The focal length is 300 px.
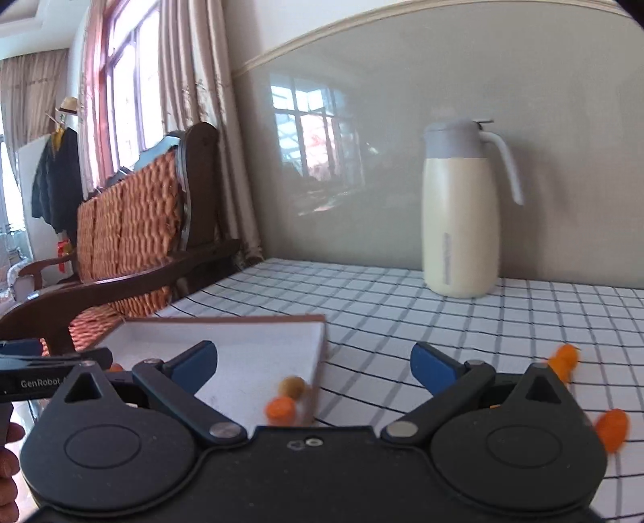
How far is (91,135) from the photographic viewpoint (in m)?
1.45

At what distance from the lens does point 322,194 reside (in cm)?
69.4

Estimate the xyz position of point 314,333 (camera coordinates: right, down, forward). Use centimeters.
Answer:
(-0.3, 7.2, 35.6)

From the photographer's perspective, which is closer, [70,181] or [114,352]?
[114,352]

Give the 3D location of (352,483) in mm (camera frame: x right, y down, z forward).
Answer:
(6, 37, 43)

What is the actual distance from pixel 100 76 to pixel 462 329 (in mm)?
2534

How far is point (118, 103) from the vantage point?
4.807 ft

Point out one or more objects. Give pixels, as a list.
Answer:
- loose orange fruits [612,428]

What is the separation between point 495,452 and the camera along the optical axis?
1.74 inches

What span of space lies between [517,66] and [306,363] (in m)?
0.61

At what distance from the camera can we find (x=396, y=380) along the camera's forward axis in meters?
0.29

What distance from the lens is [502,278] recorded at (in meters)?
0.48

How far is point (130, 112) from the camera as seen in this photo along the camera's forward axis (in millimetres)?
1375

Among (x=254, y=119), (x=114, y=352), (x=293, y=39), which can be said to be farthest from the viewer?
(x=254, y=119)

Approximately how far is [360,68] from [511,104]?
1.052 ft

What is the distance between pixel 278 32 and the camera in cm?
61.3

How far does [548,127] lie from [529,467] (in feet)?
1.89

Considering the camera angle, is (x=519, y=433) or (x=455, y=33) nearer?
(x=519, y=433)
